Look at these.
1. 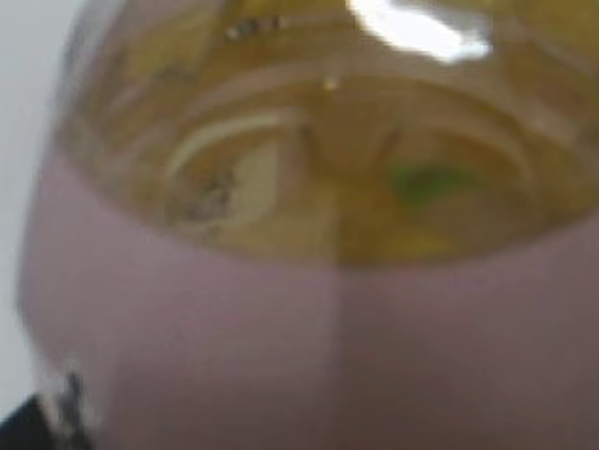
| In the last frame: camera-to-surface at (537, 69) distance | 31.5cm. |
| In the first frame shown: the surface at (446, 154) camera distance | 30.7cm. |
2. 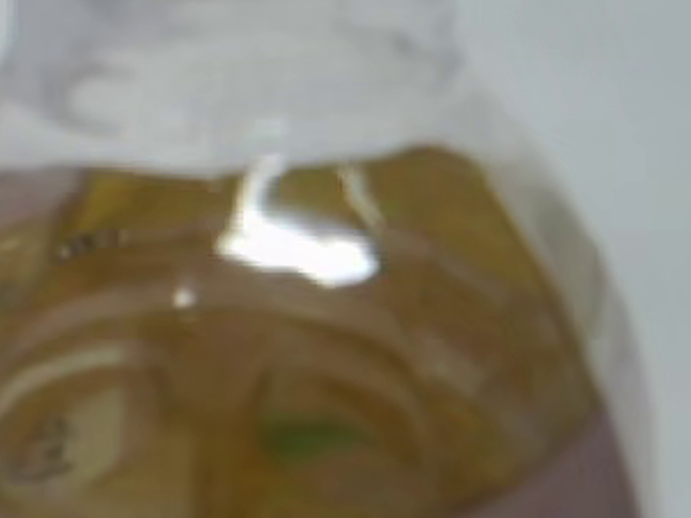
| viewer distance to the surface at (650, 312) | 31.0cm. |
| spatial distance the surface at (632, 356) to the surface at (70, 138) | 22.4cm. |
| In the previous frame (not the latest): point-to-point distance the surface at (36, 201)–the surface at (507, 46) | 18.5cm. |
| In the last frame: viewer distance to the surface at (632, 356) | 30.3cm. |
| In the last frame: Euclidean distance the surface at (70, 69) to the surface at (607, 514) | 28.5cm. |
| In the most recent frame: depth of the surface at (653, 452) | 28.1cm. |
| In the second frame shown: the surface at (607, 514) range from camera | 27.6cm. |
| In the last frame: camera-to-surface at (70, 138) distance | 42.1cm. |
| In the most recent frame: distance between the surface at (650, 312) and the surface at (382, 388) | 7.2cm. |
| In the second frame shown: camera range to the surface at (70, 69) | 45.5cm. |
